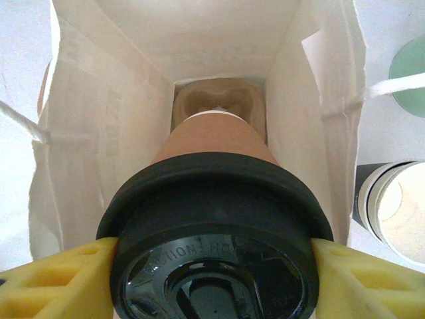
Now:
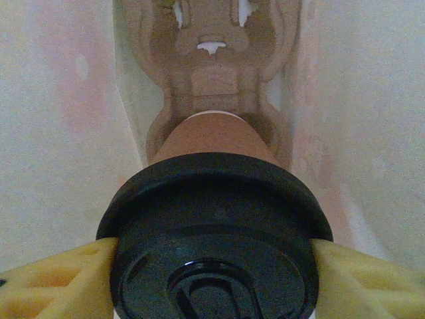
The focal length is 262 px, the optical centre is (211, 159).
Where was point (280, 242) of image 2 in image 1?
on the gripper
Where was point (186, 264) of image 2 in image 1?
moved
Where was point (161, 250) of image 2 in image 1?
on the gripper
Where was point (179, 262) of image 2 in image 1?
moved
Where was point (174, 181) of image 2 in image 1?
moved
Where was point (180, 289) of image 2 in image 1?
on the gripper
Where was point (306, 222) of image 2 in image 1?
on the gripper
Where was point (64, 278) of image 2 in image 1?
on the gripper
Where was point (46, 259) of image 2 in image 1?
on the gripper
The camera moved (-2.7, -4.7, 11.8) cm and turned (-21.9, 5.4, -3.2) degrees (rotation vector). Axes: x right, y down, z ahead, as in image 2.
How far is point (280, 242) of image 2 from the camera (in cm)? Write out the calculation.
In image 1: it moves with the camera, so can't triangulate
Depth ≈ 7.0 cm
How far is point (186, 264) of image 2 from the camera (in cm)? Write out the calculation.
In image 1: it moved, so can't triangulate
Depth ≈ 7.3 cm
